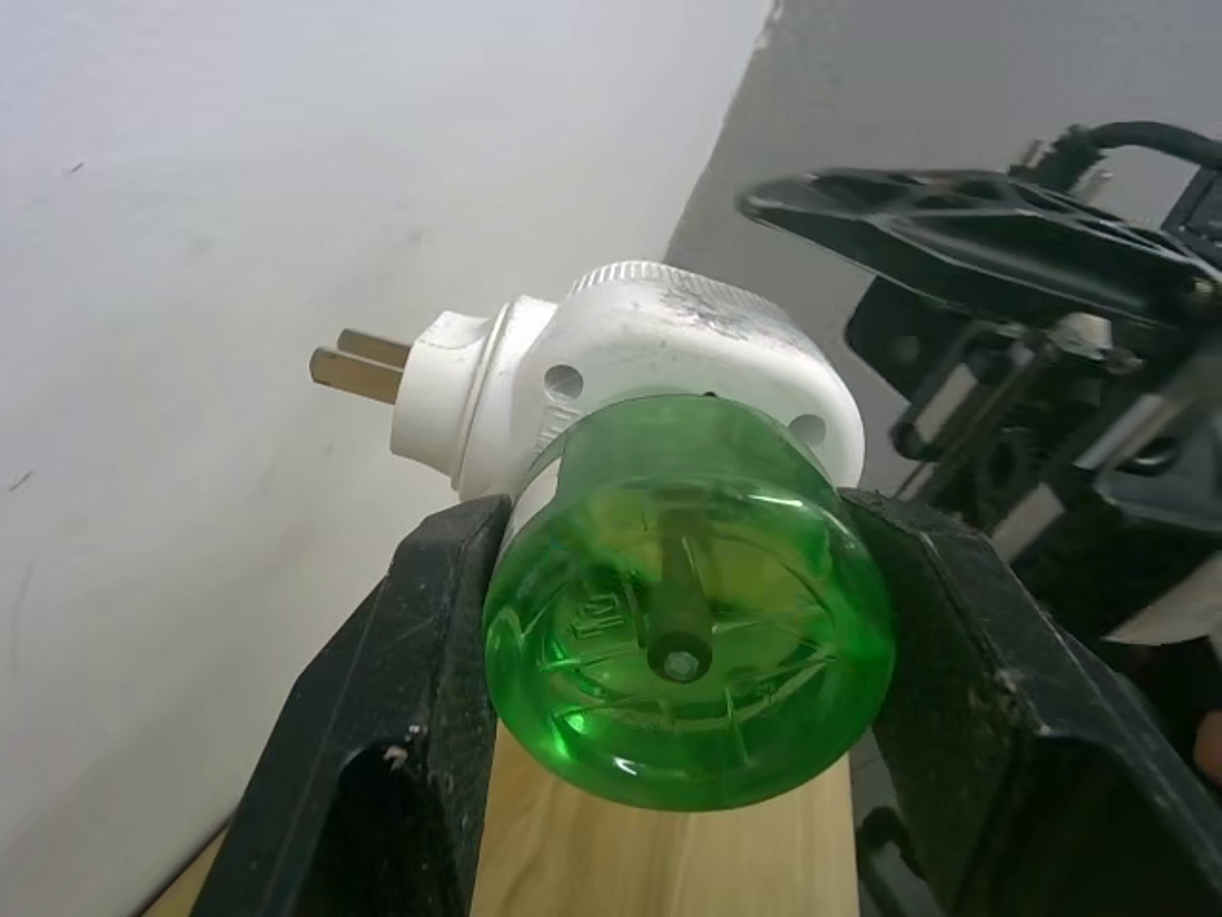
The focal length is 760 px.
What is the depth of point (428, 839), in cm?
6.2
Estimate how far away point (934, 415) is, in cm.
14.8
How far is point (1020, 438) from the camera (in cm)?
13.4
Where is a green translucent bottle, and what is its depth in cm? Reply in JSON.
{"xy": [690, 612], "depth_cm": 7.5}
